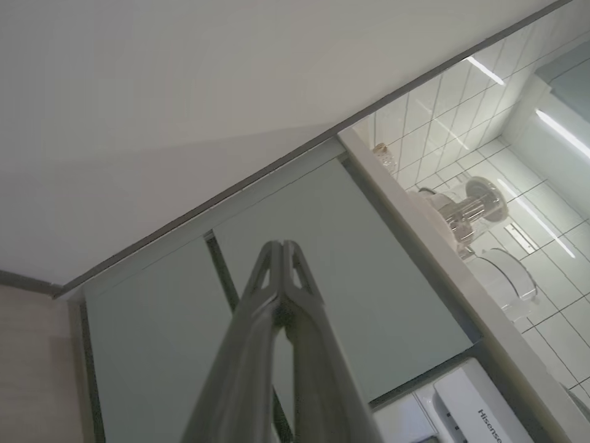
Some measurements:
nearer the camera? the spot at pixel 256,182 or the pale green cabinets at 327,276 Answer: the pale green cabinets at 327,276
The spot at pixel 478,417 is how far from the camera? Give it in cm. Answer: ~51 centimeters
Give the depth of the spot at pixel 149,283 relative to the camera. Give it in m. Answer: ~0.76 meters
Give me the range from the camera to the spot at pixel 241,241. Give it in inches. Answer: ~29 inches
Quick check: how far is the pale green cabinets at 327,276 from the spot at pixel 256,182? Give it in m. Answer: ~0.31 meters
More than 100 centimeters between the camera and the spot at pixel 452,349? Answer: no
